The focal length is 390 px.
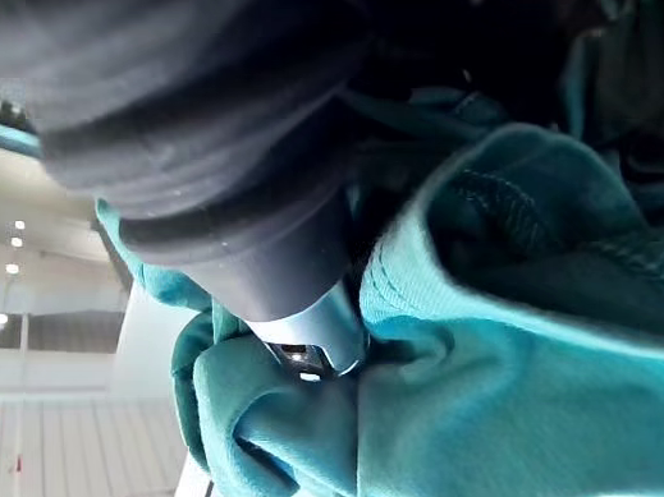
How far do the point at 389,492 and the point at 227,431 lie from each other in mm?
37

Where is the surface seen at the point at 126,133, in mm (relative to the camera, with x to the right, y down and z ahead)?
(-30, -17, 59)

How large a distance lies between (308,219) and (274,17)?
3.1 centimetres

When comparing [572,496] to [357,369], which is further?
[357,369]

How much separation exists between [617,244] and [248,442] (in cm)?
8.4

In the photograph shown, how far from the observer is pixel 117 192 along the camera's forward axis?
64 mm

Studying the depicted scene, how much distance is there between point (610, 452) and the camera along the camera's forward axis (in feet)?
0.204

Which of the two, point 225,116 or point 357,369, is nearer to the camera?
point 225,116

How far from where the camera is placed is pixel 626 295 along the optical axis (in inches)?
2.52

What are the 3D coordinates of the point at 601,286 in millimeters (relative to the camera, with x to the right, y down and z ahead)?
(47, 7, 66)

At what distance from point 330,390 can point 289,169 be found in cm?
4.8

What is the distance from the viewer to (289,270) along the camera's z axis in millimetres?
74

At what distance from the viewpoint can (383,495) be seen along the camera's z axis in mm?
70

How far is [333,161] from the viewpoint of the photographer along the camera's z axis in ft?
0.233

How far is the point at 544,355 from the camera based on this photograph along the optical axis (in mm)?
69

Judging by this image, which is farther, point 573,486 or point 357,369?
point 357,369

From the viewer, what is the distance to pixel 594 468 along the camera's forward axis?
0.062m
